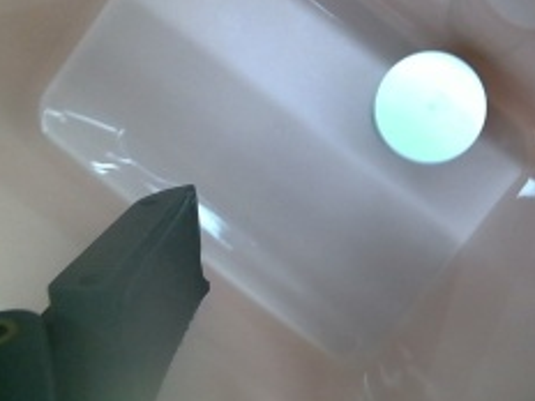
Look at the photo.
| the white cap width | 3.9 centimeters |
